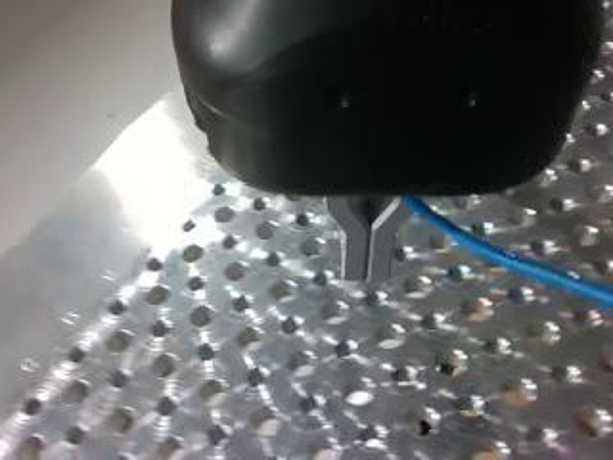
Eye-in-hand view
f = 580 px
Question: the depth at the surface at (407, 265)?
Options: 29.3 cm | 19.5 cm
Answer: 19.5 cm

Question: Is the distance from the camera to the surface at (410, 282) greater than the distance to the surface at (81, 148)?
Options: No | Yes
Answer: No

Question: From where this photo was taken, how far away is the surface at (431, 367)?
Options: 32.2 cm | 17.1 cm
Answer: 17.1 cm

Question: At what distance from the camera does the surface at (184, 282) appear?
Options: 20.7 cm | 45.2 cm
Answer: 20.7 cm

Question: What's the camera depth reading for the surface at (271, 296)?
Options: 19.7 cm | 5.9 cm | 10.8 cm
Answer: 19.7 cm

